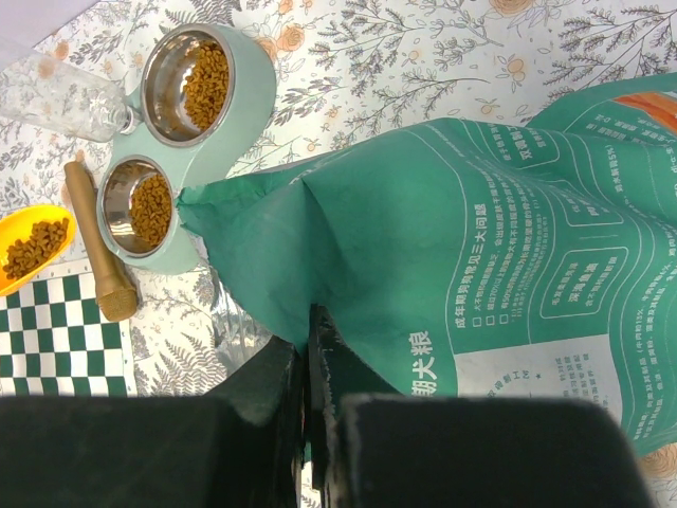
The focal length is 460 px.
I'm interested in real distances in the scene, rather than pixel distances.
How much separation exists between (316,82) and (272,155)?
0.091 m

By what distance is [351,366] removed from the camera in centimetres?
9.4

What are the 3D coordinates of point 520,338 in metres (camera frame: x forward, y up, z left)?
(0.174, -0.031, -0.067)

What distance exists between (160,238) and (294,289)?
46.3 centimetres

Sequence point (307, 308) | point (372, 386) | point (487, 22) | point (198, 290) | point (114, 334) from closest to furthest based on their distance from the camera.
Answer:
1. point (372, 386)
2. point (307, 308)
3. point (487, 22)
4. point (198, 290)
5. point (114, 334)

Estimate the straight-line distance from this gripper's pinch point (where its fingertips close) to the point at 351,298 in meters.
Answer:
0.017

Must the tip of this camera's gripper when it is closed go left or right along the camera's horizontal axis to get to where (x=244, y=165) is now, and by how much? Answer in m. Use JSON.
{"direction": "left", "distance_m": 0.098}

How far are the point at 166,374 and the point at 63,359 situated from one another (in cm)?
20.4

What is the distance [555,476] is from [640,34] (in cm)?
45.5

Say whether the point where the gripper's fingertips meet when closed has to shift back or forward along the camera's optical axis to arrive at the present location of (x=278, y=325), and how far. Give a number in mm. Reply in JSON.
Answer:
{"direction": "back", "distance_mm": 33}

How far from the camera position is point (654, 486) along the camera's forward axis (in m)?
0.377

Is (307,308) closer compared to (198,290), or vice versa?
(307,308)

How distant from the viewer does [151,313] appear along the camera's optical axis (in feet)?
1.920

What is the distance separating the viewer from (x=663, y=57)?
1.221 ft

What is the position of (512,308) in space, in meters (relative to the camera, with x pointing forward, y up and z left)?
(0.172, -0.020, -0.064)

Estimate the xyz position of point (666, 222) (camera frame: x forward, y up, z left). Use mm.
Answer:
(192, 13, -132)

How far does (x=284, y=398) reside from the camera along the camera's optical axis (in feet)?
0.254

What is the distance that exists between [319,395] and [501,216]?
11.1 cm

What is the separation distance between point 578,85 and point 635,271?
274mm

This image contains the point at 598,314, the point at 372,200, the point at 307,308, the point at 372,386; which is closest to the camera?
the point at 372,386

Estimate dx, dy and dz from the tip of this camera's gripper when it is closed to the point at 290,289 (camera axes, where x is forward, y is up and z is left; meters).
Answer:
(-0.024, 0.010, 0.003)

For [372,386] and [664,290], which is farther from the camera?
[664,290]

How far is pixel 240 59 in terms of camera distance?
47.1cm

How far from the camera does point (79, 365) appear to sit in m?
0.640

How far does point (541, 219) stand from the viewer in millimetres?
169

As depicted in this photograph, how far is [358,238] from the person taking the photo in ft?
0.520

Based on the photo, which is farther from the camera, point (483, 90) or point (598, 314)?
point (483, 90)
